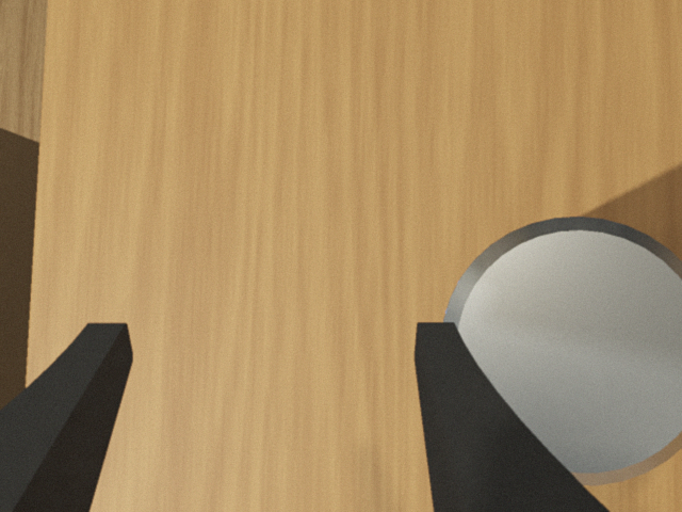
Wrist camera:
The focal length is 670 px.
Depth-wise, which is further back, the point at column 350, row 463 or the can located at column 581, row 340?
point at column 350, row 463

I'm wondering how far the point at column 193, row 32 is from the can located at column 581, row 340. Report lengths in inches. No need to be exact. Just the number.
9

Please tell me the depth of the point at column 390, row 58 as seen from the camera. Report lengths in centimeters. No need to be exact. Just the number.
30

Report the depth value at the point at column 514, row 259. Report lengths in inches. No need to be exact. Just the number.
6

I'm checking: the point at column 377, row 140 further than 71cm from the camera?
No

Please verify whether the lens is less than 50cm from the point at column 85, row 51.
Yes

